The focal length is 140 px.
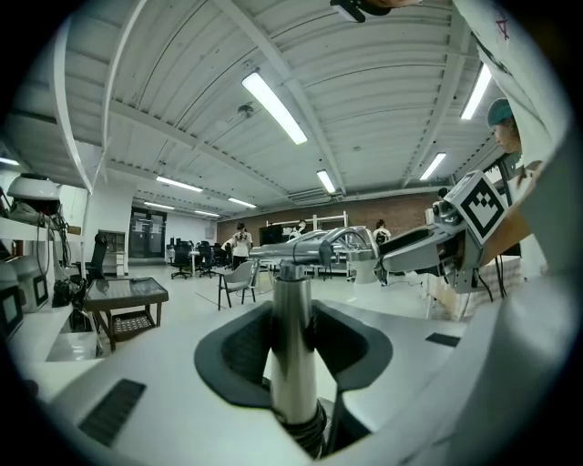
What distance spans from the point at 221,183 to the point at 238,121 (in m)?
2.397

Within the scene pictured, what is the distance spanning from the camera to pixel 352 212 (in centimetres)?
429.2

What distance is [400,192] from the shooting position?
3.543 metres

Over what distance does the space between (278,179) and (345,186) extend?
6.893 ft

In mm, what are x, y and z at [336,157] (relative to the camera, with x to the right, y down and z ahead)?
(990, -1608, 2682)

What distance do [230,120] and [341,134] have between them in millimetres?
1758

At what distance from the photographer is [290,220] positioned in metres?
5.072

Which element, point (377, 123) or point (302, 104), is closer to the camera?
point (302, 104)

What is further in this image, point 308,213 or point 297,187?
point 308,213

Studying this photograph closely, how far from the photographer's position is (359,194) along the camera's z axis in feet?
13.646

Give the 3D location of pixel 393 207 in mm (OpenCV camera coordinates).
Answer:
(3271, -745, 3781)

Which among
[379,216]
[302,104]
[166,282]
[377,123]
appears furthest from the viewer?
[379,216]

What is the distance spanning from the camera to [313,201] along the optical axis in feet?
15.315

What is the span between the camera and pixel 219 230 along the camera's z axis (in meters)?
5.279

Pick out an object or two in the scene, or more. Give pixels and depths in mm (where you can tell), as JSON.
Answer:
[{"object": "dark low table", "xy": [127, 294]}, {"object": "brick wall", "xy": [402, 206], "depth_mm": 3662}, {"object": "ribbed white ceiling", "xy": [383, 83]}]

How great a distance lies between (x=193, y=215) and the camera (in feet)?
14.646

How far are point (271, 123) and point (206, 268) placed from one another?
4.088m

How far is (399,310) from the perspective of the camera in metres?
1.466
